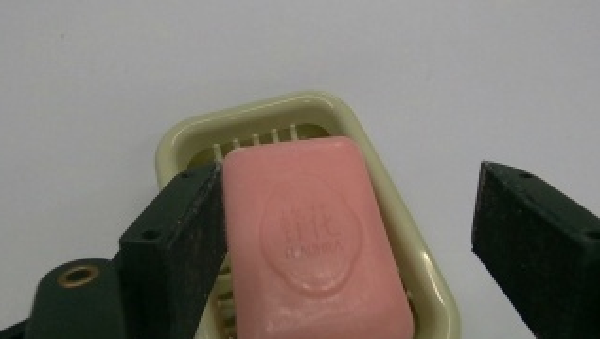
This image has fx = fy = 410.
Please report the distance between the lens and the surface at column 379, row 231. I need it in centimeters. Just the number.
13.0
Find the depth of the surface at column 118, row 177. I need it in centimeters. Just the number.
19.2
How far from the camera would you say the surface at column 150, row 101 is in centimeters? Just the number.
21.7
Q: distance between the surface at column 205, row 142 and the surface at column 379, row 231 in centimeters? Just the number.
8.4
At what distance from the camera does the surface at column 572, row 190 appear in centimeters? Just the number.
19.7
